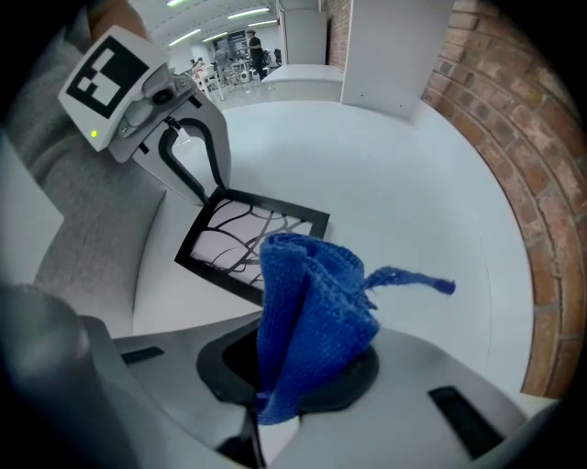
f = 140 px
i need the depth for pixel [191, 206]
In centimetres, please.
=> Looks like 17.6 centimetres.
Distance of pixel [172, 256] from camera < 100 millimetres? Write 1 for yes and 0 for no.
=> 0
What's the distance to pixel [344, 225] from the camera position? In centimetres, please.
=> It's roughly 15.4 centimetres from the lens.
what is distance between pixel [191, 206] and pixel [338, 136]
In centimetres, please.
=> 28.5 centimetres
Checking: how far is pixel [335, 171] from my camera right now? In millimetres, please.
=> About 185 millimetres from the camera.
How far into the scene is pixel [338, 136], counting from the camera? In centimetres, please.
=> Roughly 22.1 centimetres from the viewpoint.
